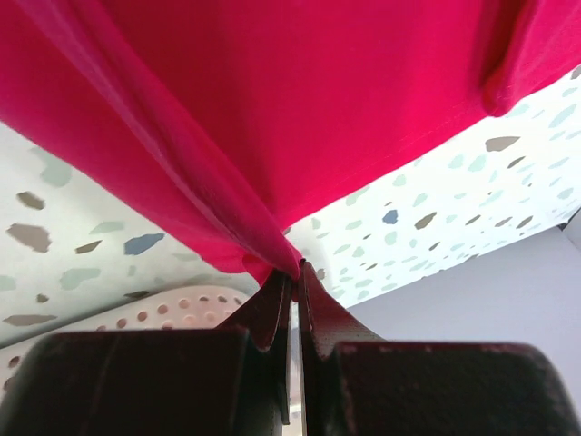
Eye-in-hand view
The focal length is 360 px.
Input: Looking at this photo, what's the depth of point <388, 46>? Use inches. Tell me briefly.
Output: It's roughly 5.1 inches from the lens.
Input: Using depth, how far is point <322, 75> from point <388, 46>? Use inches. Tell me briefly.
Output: It comes to 1.0 inches.
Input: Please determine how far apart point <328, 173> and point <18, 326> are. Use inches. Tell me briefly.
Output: Roughly 7.3 inches in a straight line.
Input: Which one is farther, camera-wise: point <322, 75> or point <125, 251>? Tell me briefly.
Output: It would be point <125, 251>.
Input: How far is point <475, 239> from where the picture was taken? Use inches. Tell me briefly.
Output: Point <475, 239> sits about 13.0 inches away.
